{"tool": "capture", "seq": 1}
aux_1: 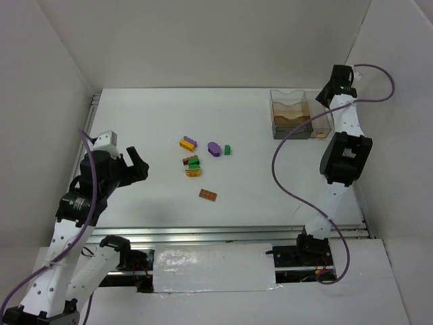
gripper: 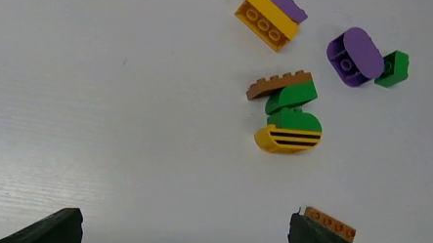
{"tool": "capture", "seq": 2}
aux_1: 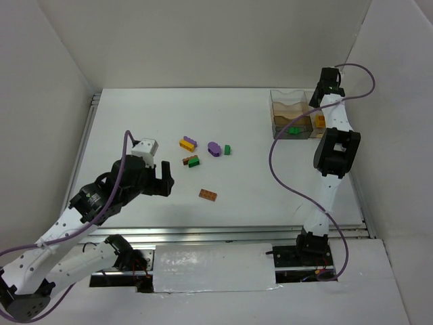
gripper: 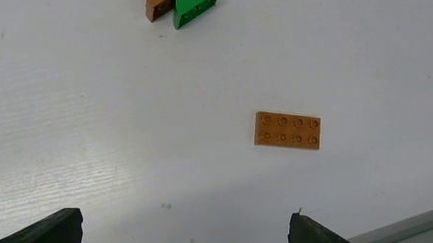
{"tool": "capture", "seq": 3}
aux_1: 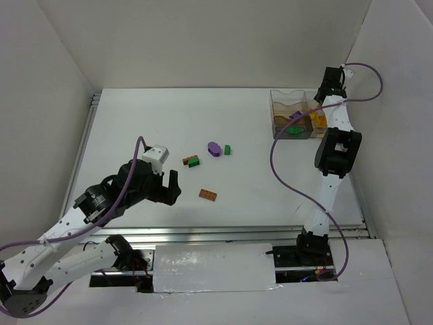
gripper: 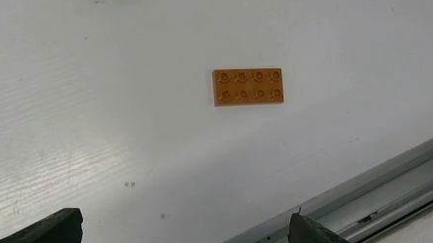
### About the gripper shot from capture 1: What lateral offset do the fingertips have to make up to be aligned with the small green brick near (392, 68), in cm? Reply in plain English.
Lining my fingers up with the small green brick near (392, 68) takes a sideways move of 22.8 centimeters to the right.

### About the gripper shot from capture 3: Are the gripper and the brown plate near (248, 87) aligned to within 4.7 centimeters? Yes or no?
no

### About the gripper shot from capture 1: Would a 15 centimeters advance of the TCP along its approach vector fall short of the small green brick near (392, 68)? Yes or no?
yes

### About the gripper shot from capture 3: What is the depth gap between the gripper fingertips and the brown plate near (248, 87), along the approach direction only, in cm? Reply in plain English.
Along where the gripper points, the separation between its tips and the brown plate near (248, 87) is 20.1 centimeters.

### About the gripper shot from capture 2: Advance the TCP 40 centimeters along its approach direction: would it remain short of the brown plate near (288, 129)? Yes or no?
no

